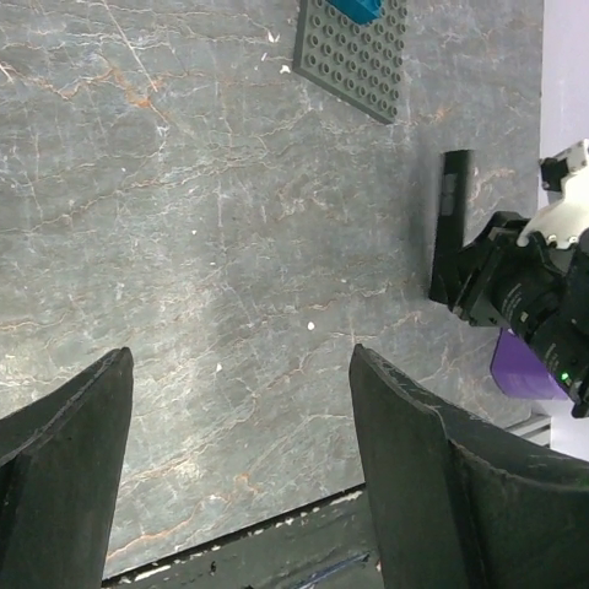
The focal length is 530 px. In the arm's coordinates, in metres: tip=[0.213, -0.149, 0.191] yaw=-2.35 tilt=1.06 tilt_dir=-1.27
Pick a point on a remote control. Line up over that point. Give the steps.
Remote control: at (454, 215)
Spot straight below the gripper: (28, 330)
Error right in the image ≈ 0.395 m
Error up in the image ≈ 0.098 m
Image right, in the arm's axes = (cos(yaw), sin(yaw)) = (cos(-2.35), sin(-2.35)) = (-0.703, -0.711)
Image up, in the arm's axes = (-sin(yaw), cos(yaw)) = (0.711, -0.703)
Move = error right × image right + error up × image up = 0.395 × (-0.703, -0.711) + 0.098 × (0.711, -0.703) = (-0.208, -0.350) m
Goal = tip + move = (0.213, -0.149) + (-0.208, -0.350) = (0.005, -0.499) m
Distance to move = √((-0.208)² + (-0.350)²) = 0.407 m
Lined up before moving (within 0.02 m)? 0.407 ≥ 0.02, so no
